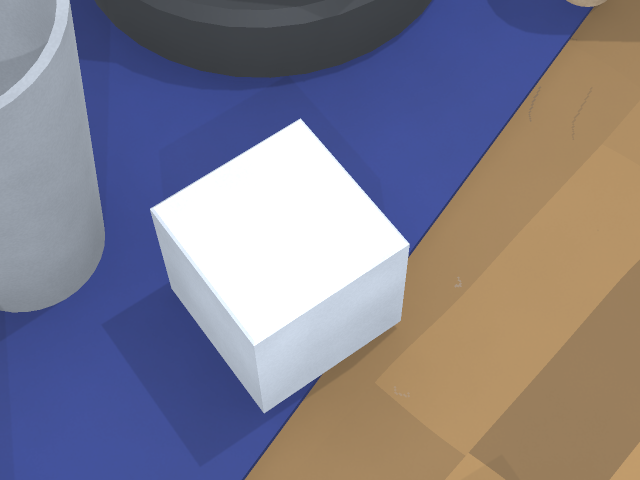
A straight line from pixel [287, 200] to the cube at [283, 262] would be 19 mm long.
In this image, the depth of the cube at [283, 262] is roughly 317 mm.
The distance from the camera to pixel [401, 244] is 320 mm.
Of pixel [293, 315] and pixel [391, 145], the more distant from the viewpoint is pixel [391, 145].
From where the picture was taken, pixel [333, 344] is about 343 mm away.
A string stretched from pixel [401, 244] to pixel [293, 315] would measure 36 mm.
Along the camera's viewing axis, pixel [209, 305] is 330 mm out.
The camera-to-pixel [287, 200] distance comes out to 327 mm.
